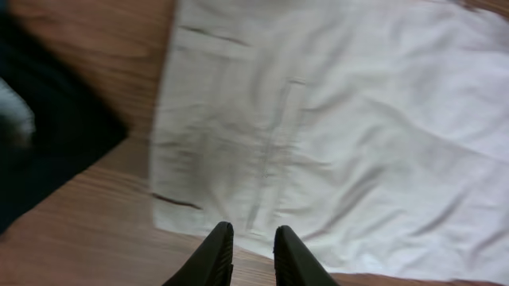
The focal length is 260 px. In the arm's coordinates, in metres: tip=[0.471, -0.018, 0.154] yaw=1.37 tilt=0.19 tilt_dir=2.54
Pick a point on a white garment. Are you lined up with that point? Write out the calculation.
White garment: pixel (331, 128)
Where the gripper would land: (243, 143)
Gap right in the picture ≈ 0.076 m
Gap up in the picture ≈ 0.010 m
Picture right, in the arm's axes = (cos(yaw), sin(yaw)) = (cos(1.37), sin(1.37)) = (0.199, 0.980)
Picture up, in the arm's axes = (-sin(yaw), cos(yaw)) = (-0.980, 0.199)
Move = gap right × picture right + gap up × picture up = 0.076 × (0.199, 0.980) + 0.010 × (-0.980, 0.199) = (0.005, 0.076) m
Target = tip + move = (0.471, -0.018) + (0.005, 0.076) = (0.476, 0.058) m
Distance to move = √(0.005² + 0.076²) = 0.076 m
Lined up (within 0.02 m)? 0.076 ≥ 0.02, so no
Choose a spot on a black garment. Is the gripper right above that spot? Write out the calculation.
Black garment: pixel (80, 131)
Where the gripper would land: (243, 143)
Gap right in the picture ≈ -0.137 m
Gap up in the picture ≈ 0.008 m
Picture right, in the arm's axes = (cos(yaw), sin(yaw)) = (cos(1.37), sin(1.37)) = (0.199, 0.980)
Picture up, in the arm's axes = (-sin(yaw), cos(yaw)) = (-0.980, 0.199)
Move = gap right × picture right + gap up × picture up = -0.137 × (0.199, 0.980) + 0.008 × (-0.980, 0.199) = (-0.035, -0.133) m
Target = tip + move = (0.471, -0.018) + (-0.035, -0.133) = (0.436, -0.151) m
Distance to move = √((-0.035)² + (-0.133)²) = 0.138 m
Lined up (within 0.02 m)? 0.138 ≥ 0.02, so no
